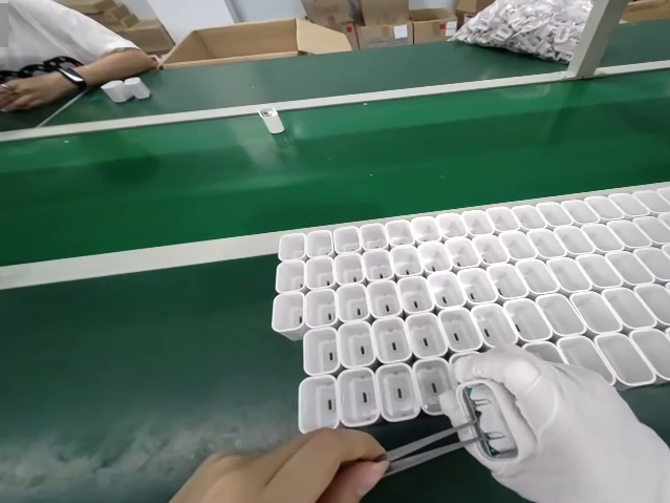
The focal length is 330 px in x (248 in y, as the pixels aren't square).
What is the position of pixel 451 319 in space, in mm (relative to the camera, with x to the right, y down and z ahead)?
(110, 82, 318)

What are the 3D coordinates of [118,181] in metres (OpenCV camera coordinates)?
(-0.356, -0.159, 0.605)

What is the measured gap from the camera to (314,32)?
104.6 cm

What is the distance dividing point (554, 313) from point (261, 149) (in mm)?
545

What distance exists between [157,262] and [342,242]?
0.695ft

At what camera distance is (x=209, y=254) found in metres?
0.409

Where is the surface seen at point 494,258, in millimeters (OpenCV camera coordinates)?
(171, 10, 343)

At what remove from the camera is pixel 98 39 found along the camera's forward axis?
83.9 cm

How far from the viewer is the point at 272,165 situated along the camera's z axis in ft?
1.799

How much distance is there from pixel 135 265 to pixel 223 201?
0.508 ft

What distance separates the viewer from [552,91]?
0.548 m

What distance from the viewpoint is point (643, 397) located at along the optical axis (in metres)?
0.254

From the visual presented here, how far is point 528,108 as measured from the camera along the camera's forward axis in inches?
20.76

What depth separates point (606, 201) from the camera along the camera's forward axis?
0.315m

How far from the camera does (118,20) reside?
264.1cm
